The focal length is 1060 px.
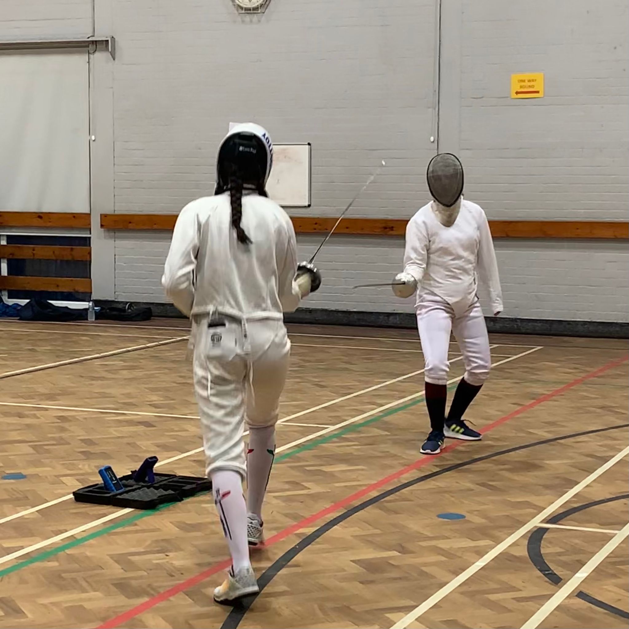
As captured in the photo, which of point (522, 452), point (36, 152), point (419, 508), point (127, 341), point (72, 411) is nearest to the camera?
point (419, 508)

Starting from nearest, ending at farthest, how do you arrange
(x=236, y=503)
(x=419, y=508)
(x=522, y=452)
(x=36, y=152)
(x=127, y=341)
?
1. (x=236, y=503)
2. (x=419, y=508)
3. (x=522, y=452)
4. (x=127, y=341)
5. (x=36, y=152)

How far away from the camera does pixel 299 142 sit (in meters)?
10.7

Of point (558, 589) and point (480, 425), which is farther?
point (480, 425)

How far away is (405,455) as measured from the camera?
5.12m

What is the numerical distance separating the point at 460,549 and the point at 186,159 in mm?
8076

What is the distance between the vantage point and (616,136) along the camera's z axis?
385 inches

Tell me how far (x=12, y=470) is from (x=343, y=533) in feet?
5.74

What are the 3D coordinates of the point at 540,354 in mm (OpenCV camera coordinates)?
(1894, 333, 8867)

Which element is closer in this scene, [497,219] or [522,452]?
[522,452]

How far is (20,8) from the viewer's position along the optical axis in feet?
38.1

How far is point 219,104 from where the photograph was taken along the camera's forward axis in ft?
36.0

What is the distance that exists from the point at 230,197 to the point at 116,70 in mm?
8746

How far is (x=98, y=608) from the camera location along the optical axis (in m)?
3.06

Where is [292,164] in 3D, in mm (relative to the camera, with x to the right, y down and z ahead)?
(-224, -1526, 10781)

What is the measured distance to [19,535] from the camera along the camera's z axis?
379 cm

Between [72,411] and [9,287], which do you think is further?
[9,287]

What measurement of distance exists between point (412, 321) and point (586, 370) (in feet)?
9.33

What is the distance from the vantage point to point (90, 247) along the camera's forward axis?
1157 cm

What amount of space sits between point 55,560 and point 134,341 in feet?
19.5

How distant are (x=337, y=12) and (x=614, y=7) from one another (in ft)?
8.71

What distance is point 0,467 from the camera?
482 centimetres

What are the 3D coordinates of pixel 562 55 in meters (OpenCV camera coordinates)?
(2.32, -2.43, 9.89)
